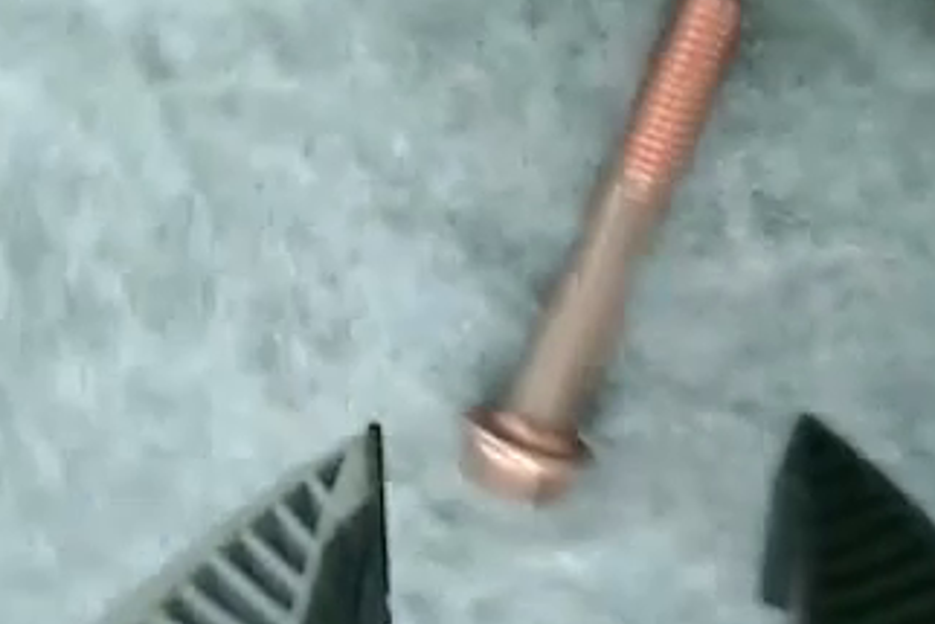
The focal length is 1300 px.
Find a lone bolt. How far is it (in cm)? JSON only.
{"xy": [605, 248], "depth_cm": 18.4}
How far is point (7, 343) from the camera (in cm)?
19.6
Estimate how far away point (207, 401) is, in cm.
19.6
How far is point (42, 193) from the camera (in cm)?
19.0
